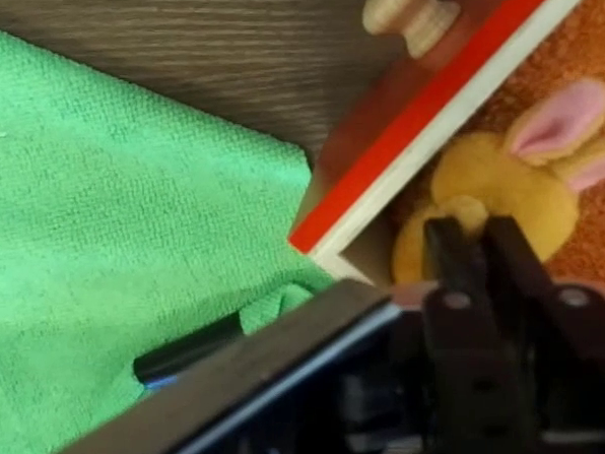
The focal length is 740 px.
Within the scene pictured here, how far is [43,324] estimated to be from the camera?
319 millimetres

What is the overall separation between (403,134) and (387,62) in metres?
0.09

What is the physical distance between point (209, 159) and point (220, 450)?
0.19m

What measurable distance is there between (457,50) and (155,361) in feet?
0.64

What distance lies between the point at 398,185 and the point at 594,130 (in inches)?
1.96

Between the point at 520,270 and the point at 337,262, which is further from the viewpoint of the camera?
the point at 337,262

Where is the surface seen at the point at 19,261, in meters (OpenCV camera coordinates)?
(-0.110, 0.013, 0.302)

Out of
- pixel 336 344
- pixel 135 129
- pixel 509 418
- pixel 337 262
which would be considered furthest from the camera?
pixel 135 129

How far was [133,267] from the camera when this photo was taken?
30.0 centimetres

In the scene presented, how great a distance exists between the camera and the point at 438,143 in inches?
6.90

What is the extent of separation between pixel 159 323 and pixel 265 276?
5.0cm

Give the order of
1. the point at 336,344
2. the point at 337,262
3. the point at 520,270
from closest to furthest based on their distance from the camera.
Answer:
the point at 336,344 < the point at 520,270 < the point at 337,262

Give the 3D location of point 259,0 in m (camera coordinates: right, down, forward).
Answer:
(-0.015, -0.078, 0.254)

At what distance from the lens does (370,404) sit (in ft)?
0.39

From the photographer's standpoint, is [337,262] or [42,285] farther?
[42,285]

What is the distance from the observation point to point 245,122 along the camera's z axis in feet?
0.91

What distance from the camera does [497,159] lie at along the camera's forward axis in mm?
179

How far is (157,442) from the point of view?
0.09 metres

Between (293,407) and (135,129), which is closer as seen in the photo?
(293,407)

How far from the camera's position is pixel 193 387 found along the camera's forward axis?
0.348ft

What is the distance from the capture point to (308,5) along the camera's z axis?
25.3 centimetres

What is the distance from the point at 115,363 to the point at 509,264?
22.3cm

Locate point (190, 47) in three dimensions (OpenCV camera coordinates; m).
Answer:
(-0.039, -0.064, 0.264)
